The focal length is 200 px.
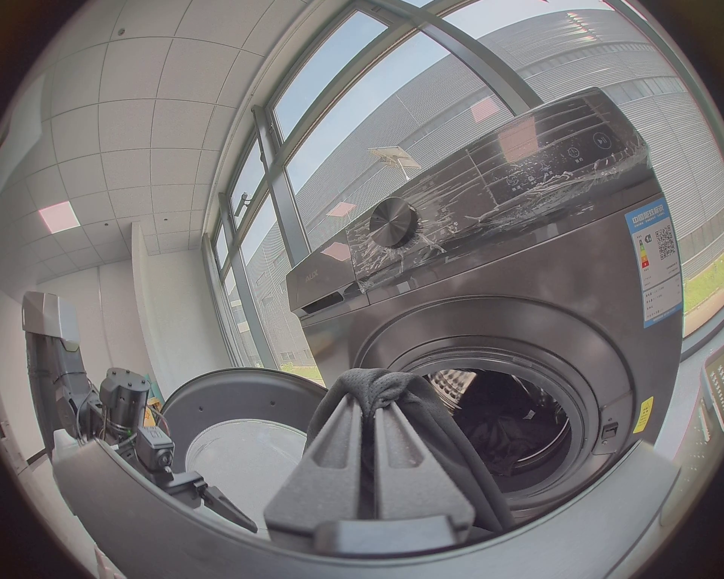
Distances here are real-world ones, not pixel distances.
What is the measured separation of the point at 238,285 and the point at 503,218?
2.840m

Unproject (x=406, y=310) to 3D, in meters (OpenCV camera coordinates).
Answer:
(0.054, 0.026, 0.241)

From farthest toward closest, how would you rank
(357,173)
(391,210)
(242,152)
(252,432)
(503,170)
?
1. (242,152)
2. (357,173)
3. (252,432)
4. (391,210)
5. (503,170)

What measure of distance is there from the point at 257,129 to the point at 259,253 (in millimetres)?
1328

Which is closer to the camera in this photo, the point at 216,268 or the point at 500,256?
the point at 500,256

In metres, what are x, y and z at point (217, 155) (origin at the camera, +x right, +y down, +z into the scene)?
(-1.815, -1.663, 1.782)

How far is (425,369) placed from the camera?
9.54 inches

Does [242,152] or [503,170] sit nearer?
[503,170]

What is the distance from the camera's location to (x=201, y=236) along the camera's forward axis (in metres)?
3.184

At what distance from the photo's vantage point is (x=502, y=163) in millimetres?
141

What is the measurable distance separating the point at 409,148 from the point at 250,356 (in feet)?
11.238

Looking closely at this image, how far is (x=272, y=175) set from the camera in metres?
1.383

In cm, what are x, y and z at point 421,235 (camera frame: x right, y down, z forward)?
(6.3, -5.8, 20.3)

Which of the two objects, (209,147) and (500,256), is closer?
(500,256)

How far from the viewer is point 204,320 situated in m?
2.914

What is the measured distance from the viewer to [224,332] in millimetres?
2985

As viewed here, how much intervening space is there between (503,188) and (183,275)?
4467mm

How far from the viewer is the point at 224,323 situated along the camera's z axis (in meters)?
2.983

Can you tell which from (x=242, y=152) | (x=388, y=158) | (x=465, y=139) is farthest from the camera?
(x=242, y=152)

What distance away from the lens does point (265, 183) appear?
1.621 meters

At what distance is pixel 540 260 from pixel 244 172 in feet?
9.446

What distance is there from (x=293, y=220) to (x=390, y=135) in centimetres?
89.5

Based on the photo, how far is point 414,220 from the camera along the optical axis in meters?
0.205
